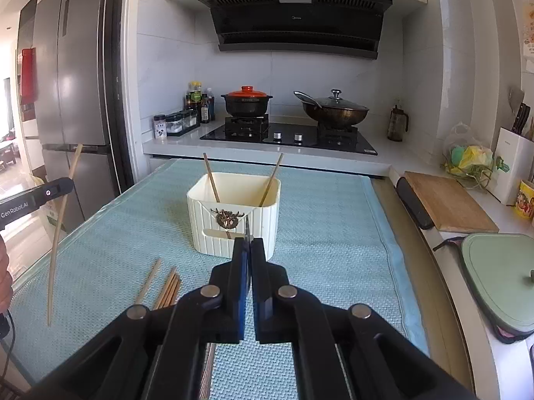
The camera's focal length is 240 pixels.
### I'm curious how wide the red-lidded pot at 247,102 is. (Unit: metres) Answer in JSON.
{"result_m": 0.200}

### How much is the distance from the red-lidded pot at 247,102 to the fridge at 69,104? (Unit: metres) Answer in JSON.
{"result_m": 0.955}

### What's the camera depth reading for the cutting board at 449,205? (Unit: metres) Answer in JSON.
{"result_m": 0.433}

